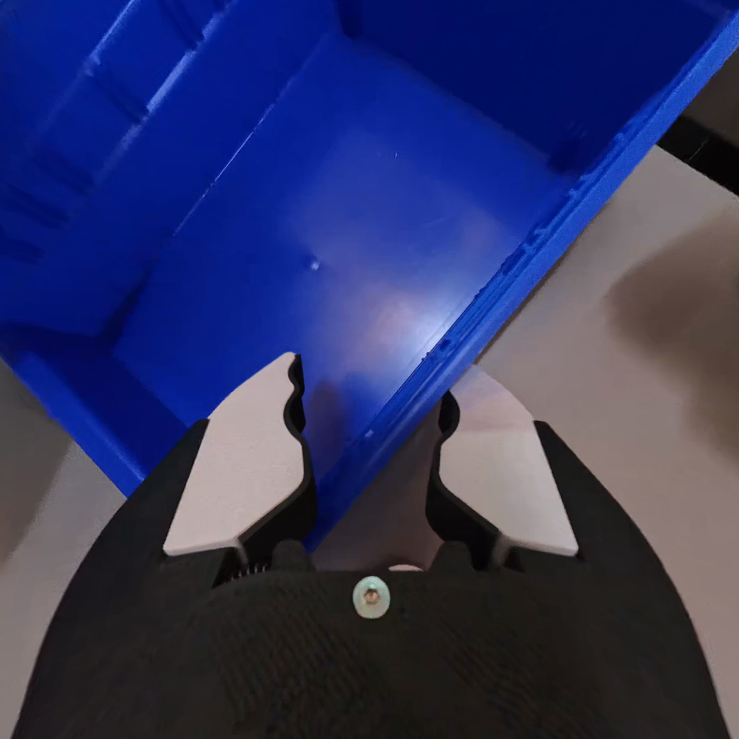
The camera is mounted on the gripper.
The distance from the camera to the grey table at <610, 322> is 0.173 metres.
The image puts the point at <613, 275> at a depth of 0.175 metres.
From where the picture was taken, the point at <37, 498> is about 0.224 metres away.
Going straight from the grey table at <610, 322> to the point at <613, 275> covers 0.027 metres.
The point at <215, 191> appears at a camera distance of 0.216 metres.
